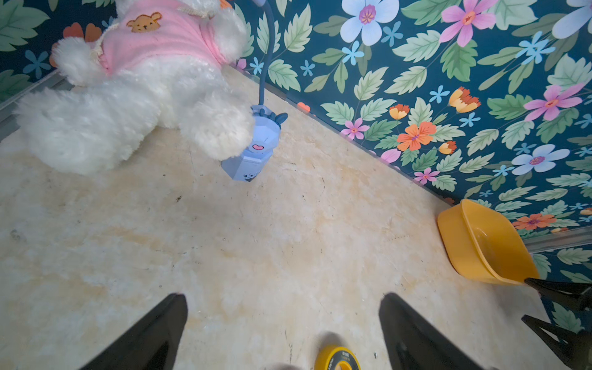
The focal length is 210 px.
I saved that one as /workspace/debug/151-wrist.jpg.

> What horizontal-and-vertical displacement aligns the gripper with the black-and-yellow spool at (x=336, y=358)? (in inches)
2.3 right / 7.3 down
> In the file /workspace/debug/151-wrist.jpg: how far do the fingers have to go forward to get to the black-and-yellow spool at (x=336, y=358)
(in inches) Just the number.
2.6
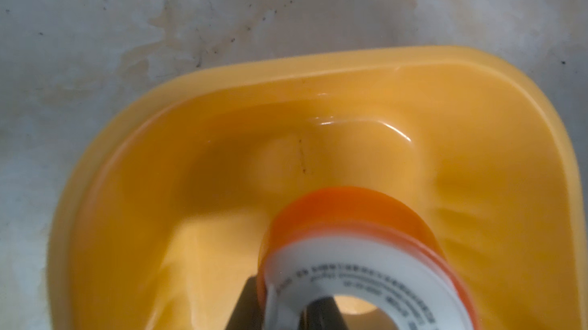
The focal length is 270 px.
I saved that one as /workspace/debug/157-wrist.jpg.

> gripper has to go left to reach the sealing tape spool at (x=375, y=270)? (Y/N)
N
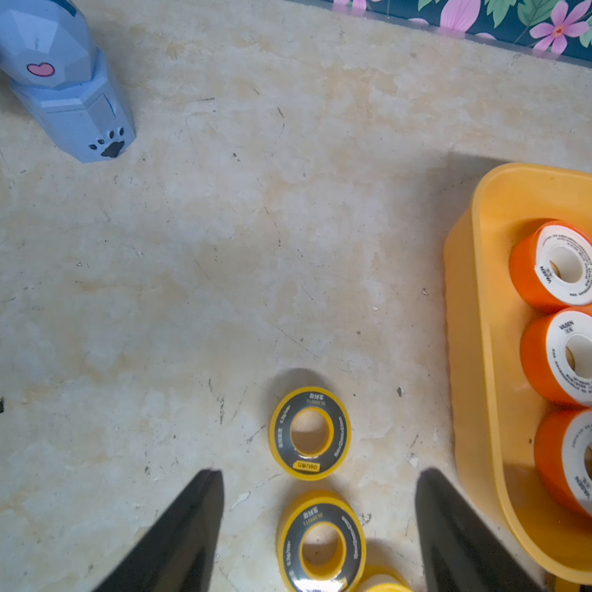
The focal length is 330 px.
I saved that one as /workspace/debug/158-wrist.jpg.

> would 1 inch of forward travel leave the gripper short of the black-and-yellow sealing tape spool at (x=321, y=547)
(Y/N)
Y
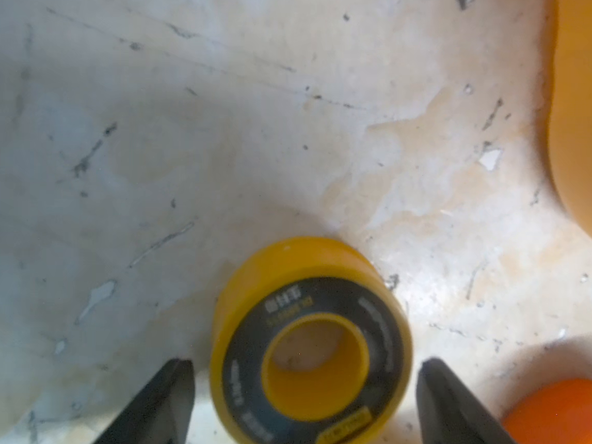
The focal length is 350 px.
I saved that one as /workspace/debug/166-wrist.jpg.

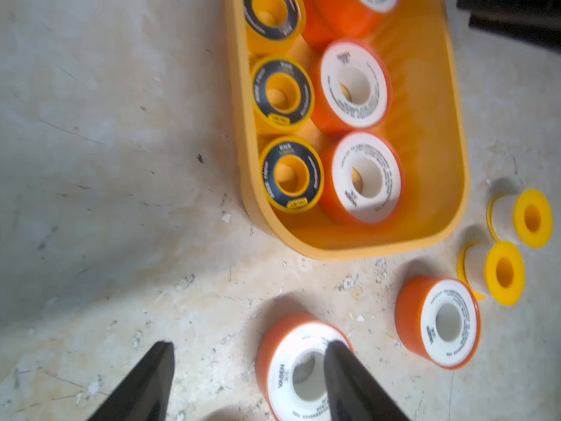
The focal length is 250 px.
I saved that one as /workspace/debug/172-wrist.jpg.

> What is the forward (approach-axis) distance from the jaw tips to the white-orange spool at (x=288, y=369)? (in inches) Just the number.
1.8
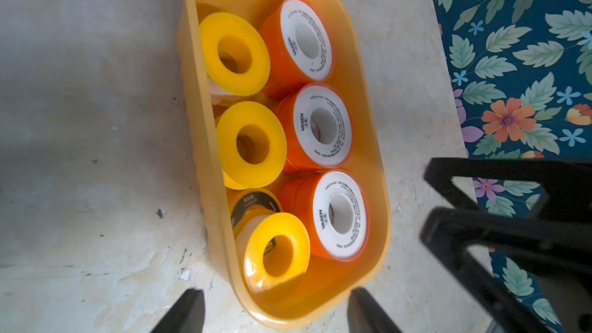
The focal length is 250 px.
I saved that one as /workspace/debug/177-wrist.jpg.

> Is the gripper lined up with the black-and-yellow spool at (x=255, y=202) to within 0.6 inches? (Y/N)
N
